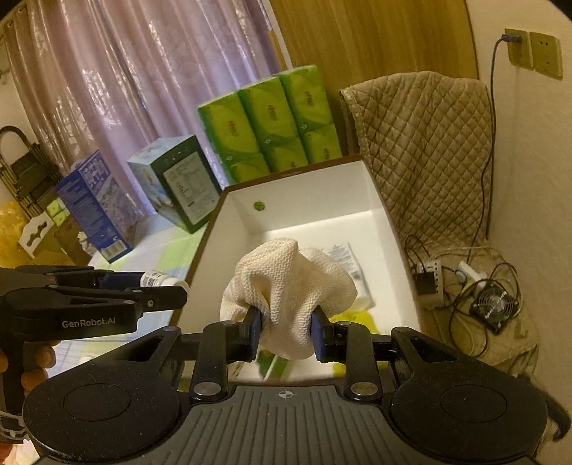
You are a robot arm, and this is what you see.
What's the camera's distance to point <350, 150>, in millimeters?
About 617 mm.

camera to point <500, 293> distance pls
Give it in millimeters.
About 530 mm.

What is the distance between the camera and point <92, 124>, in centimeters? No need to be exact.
About 128 cm.

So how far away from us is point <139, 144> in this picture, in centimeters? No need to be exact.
About 141 cm.

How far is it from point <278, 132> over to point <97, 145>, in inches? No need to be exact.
About 63 in.

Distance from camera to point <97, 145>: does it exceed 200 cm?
No.

